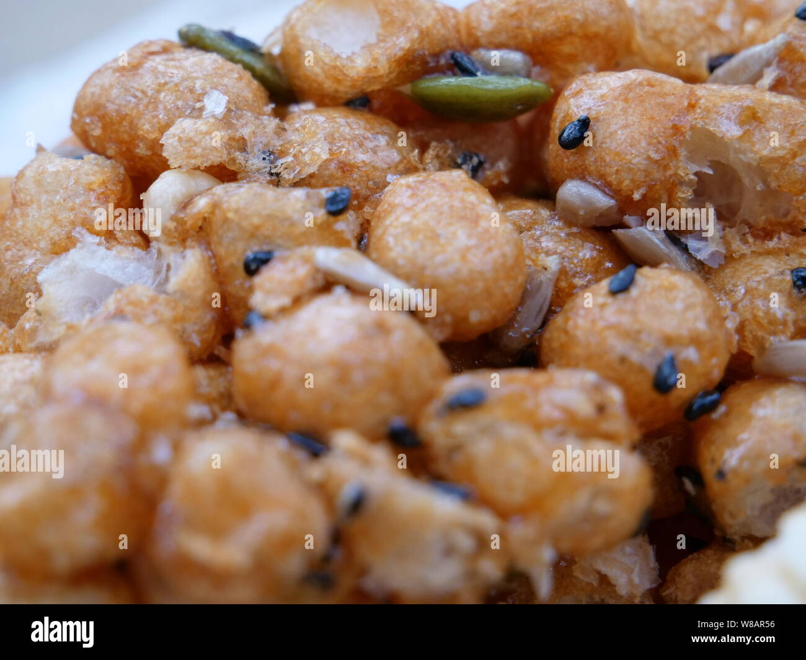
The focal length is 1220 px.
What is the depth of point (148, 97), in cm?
11.7
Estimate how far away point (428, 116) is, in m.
0.126
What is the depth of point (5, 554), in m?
0.085
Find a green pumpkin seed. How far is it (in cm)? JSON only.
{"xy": [480, 96], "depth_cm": 12.0}
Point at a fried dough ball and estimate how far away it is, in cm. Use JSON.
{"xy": [531, 448], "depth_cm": 8.8}
